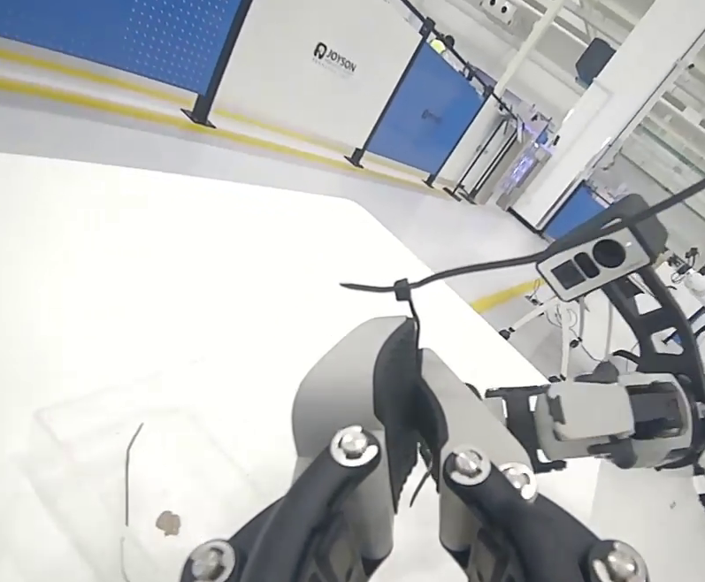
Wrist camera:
**Checking: how far is the spot at x=665, y=302 from my camera right now (metres)? Round it. Leave out the unit.**
0.2

**the depth at the spot at x=444, y=71 (metres)? Round it. Leave out the unit.**
3.4

**Can you estimate how far the spot at x=404, y=45 is from the spot at x=655, y=68 (metres)? Round it. Leave out the unit.**
2.2

**For this image, determine the depth of the spot at x=404, y=45. Report lengths in metres. Round it. Leave out the unit.**
3.0

**What margin of depth does the spot at x=655, y=68 have over the spot at x=95, y=36 (metres)? Round it. Leave out the unit.**
1.6

